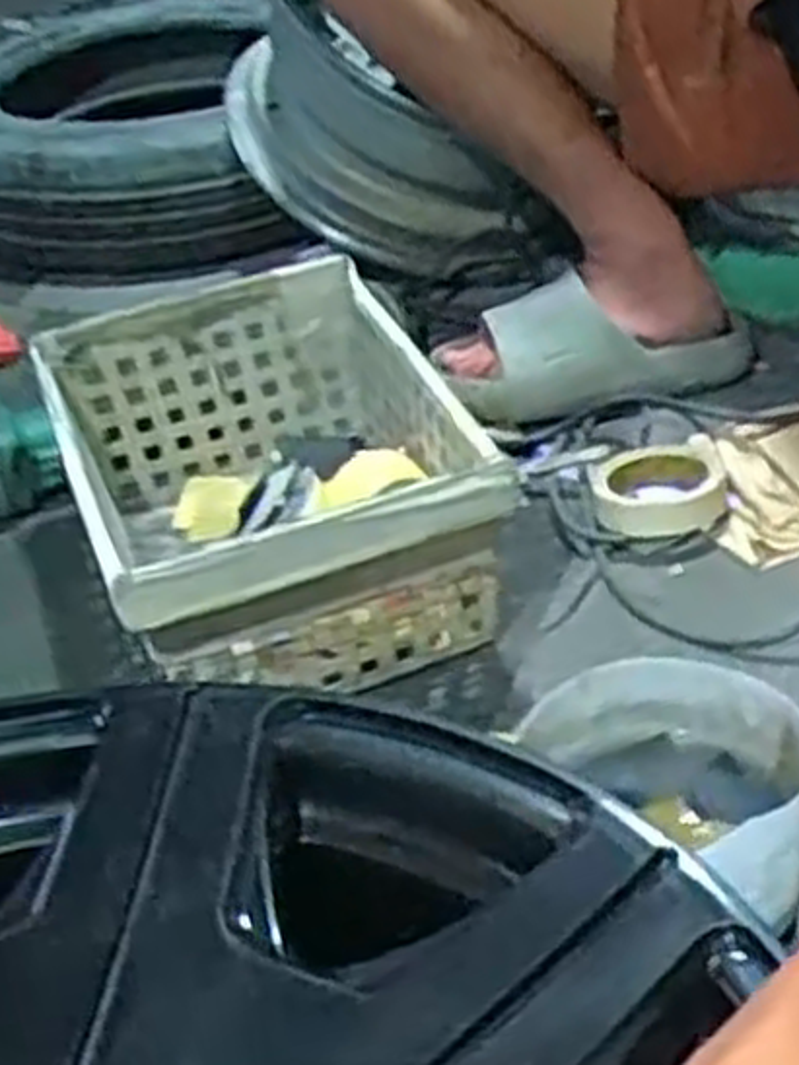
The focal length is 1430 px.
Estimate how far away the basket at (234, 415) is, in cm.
94.9
